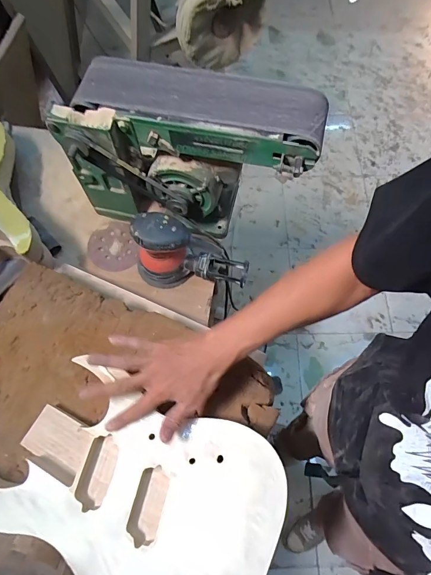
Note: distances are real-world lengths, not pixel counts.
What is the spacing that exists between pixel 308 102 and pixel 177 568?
2.209 feet

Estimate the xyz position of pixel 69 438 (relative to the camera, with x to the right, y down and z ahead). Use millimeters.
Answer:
(-214, 221, 505)

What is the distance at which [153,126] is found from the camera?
562 mm

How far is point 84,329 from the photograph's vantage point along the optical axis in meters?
0.590

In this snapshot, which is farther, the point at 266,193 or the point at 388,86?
the point at 388,86

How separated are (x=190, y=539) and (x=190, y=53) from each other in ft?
3.754

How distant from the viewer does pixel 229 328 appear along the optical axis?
45.8 cm

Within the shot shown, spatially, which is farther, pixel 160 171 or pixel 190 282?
pixel 190 282

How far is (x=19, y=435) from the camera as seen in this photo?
524mm

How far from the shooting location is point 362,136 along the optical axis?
70.57 inches

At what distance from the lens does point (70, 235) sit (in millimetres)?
779

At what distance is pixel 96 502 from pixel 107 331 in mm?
254

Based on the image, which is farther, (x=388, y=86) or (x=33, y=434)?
(x=388, y=86)

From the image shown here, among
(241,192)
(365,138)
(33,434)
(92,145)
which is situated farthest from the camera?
(365,138)

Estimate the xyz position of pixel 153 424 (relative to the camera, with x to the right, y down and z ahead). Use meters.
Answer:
(-0.088, 0.193, 0.484)

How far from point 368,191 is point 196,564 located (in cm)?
171.4

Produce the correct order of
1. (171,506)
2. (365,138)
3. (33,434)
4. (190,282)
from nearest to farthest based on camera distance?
(171,506), (33,434), (190,282), (365,138)

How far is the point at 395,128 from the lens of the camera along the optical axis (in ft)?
6.092

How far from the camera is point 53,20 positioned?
1.516m

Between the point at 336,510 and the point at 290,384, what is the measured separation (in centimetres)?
58.1

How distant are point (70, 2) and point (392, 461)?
6.233ft

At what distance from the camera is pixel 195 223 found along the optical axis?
2.504 ft

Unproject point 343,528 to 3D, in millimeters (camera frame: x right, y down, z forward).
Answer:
(270, 507, 700)
